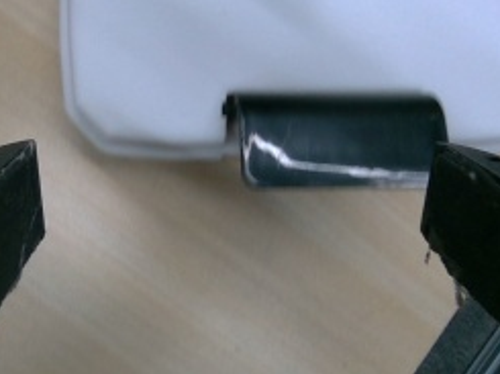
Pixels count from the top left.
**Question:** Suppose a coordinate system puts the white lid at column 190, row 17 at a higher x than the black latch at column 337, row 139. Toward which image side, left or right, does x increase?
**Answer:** Left.

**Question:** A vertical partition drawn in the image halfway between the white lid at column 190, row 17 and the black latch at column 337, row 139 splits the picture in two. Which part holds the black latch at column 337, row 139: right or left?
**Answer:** Right.

